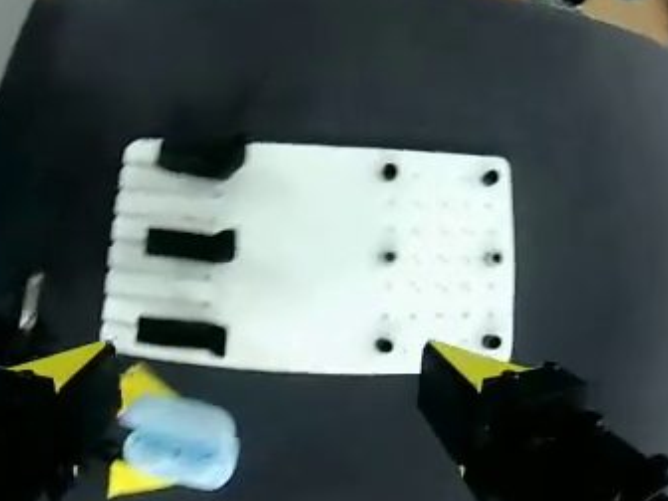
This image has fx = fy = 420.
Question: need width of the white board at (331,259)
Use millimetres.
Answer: 159 mm

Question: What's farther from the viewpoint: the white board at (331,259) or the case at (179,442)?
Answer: the white board

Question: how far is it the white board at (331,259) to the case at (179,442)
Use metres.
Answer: 0.16 m

